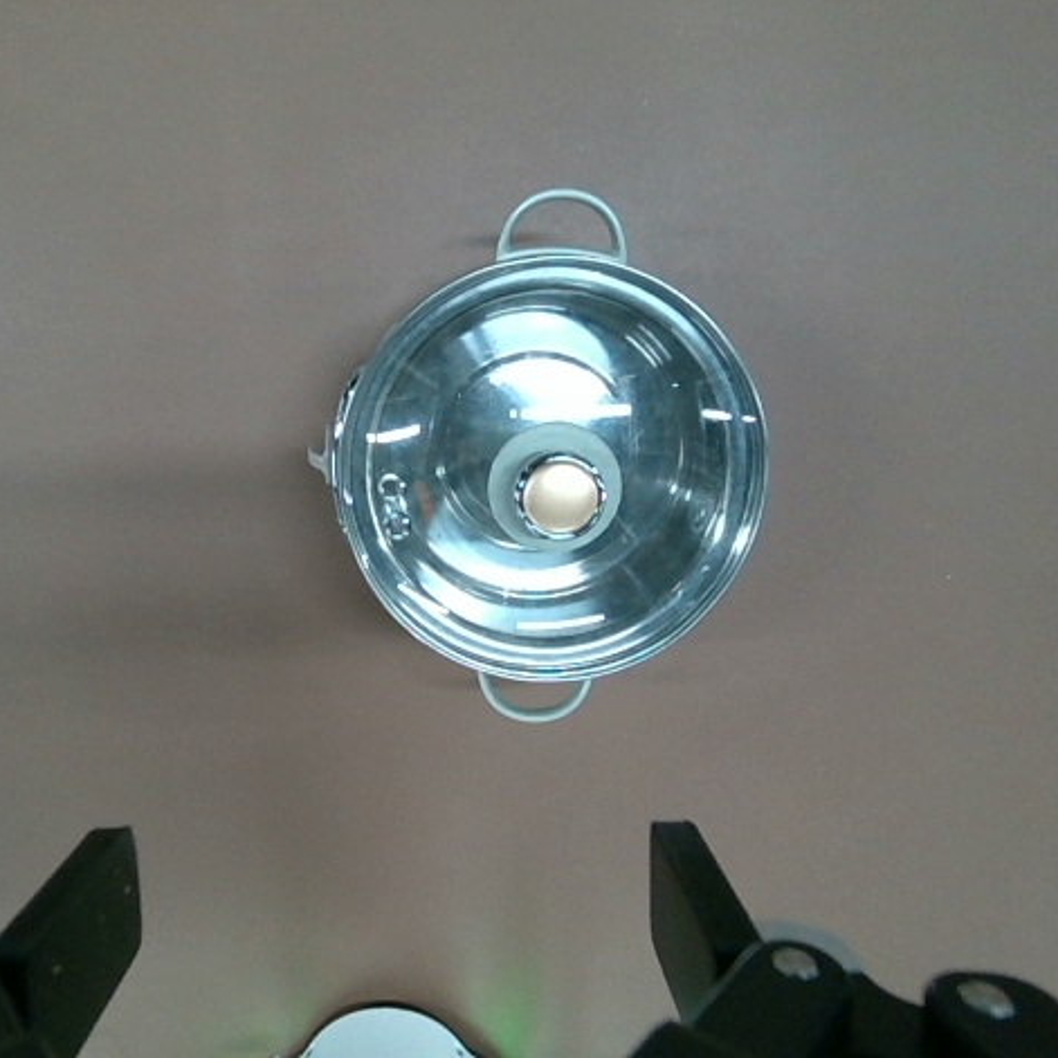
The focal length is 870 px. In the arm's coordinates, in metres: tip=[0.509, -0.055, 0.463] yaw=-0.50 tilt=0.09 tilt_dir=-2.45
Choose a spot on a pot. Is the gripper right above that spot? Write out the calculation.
Pot: pixel (544, 457)
Going straight down, the gripper lands at: (450, 490)
Gap right in the picture ≈ 0.051 m
Gap up in the picture ≈ 0.036 m
Picture right, in the arm's axes = (cos(yaw), sin(yaw)) = (cos(-0.50), sin(-0.50)) = (0.878, -0.479)
Picture up, in the arm's axes = (-sin(yaw), cos(yaw)) = (0.479, 0.878)
Move = gap right × picture right + gap up × picture up = 0.051 × (0.878, -0.479) + 0.036 × (0.479, 0.878) = (0.062, 0.007) m
Goal = tip + move = (0.509, -0.055) + (0.062, 0.007) = (0.571, -0.048) m
Distance to move = √(0.062² + 0.007²) = 0.062 m
Lined up (within 0.02 m)? 0.062 ≥ 0.02, so no
